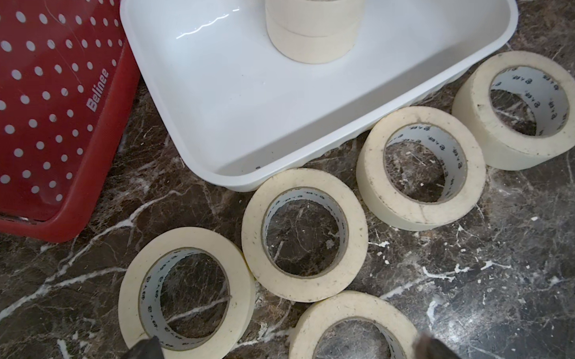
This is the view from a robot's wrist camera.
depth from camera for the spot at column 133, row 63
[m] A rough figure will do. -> About 0.31 metres from the camera.
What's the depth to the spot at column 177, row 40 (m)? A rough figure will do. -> Somewhere near 0.34 metres.
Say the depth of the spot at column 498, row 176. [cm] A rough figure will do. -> Around 29 centimetres.
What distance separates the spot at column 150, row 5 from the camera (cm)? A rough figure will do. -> That's 30 centimetres.
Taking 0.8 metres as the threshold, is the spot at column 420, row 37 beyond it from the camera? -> No.
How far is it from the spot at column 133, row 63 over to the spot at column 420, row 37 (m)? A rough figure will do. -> Just about 0.35 metres.
